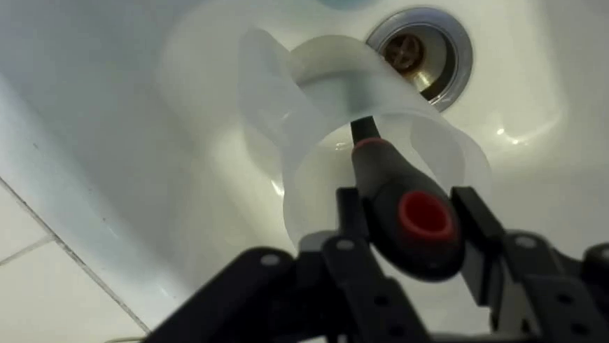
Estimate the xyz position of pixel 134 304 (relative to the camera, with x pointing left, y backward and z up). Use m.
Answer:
(0.112, -0.343, -0.087)

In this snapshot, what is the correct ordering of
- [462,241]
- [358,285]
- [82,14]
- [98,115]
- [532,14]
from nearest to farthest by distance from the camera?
1. [358,285]
2. [462,241]
3. [98,115]
4. [82,14]
5. [532,14]

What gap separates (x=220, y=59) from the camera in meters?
0.461

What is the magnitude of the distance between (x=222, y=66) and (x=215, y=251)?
0.166 metres

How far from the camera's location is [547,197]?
462 millimetres

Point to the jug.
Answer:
[330, 89]

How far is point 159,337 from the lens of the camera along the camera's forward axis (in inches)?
3.78

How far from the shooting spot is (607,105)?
1.379 ft

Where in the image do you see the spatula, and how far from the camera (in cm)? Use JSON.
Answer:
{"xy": [387, 173], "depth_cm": 16.8}

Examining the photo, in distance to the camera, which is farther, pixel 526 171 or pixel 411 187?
pixel 526 171

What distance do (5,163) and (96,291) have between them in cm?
10.0

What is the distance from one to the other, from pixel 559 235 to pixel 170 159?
0.329 m

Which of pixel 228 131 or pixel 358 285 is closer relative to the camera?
pixel 358 285

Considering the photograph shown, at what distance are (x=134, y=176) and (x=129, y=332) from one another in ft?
0.346

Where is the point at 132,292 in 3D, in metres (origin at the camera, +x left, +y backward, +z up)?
(0.112, -0.339, -0.079)

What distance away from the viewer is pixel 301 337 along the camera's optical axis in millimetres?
122

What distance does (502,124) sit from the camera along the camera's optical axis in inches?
20.06

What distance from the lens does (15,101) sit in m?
0.277

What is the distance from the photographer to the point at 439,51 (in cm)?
47.9
